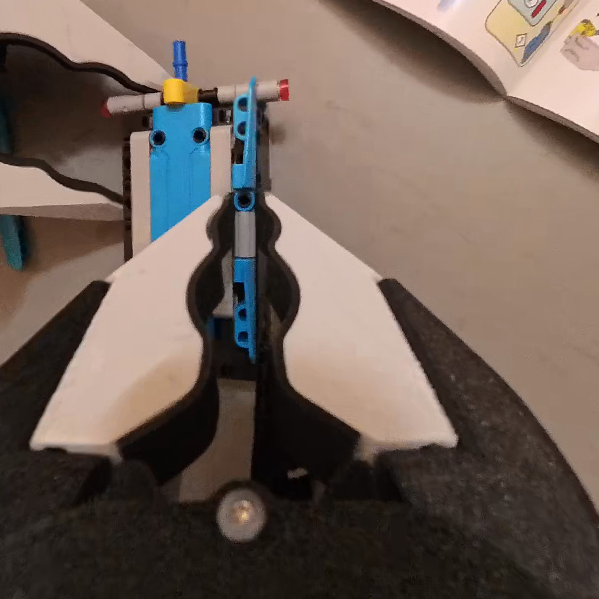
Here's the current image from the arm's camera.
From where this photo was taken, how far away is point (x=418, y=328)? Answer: 0.087 metres from the camera.
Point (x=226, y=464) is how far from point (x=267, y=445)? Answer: 0.032 metres or so.
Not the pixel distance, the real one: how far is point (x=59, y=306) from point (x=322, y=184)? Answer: Straight line: 0.150 metres.
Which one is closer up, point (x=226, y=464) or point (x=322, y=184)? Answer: Point (x=322, y=184), I think.
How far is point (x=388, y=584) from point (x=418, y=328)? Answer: That's roughly 0.045 metres.
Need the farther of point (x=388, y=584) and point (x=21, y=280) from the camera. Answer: Point (x=21, y=280) is more distant.
